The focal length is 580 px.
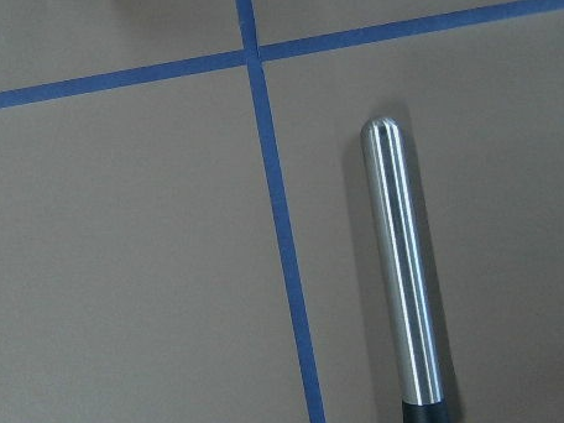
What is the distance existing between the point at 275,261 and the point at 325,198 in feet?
0.166

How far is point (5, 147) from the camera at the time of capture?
347 mm

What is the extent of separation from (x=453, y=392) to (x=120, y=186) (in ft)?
0.810

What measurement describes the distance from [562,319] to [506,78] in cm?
15.6

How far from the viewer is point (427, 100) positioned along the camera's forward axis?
363 millimetres

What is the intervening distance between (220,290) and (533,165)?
0.211m

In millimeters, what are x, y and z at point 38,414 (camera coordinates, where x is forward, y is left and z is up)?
(357, 153, -128)

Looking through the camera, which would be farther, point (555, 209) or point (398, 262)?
point (555, 209)

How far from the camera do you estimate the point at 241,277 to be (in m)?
0.361

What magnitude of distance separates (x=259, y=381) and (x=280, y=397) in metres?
0.017

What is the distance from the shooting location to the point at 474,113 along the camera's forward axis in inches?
14.39

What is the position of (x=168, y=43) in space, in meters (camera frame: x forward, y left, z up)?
(0.351, 0.070, 0.104)

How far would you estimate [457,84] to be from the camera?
0.364 metres

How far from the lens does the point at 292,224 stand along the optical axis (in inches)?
14.23

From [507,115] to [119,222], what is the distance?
252 mm

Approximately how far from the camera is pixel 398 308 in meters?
0.352

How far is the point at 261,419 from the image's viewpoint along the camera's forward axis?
14.41 inches

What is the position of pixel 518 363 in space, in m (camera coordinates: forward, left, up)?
(0.375, -0.150, -0.096)

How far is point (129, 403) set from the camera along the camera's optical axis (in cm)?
36.0
